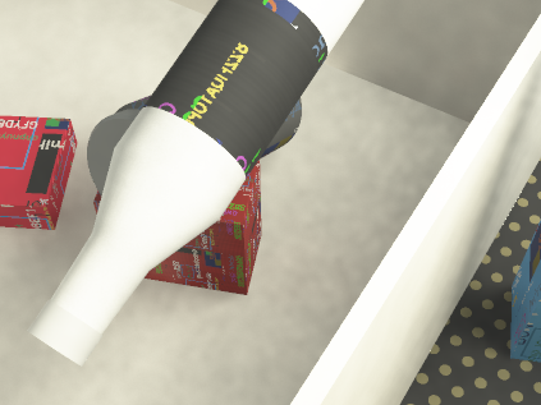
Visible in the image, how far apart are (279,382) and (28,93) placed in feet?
0.98

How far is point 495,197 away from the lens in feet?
1.52

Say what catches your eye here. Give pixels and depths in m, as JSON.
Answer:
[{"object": "bottle", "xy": [209, 122], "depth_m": 0.394}, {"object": "box", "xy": [1, 171], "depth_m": 0.572}]

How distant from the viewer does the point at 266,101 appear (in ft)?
1.34

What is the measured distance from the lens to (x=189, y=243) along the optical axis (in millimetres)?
510

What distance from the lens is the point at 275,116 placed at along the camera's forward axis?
415mm

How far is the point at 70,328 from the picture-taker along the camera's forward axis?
38.1 centimetres

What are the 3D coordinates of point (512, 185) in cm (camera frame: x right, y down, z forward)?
(14.1, -0.9, 52.0)

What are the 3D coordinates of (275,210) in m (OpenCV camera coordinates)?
(0.003, 0.005, 0.586)

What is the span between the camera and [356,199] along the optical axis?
0.59 m

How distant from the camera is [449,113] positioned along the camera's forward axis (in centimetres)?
63.5

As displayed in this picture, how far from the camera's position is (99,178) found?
473mm
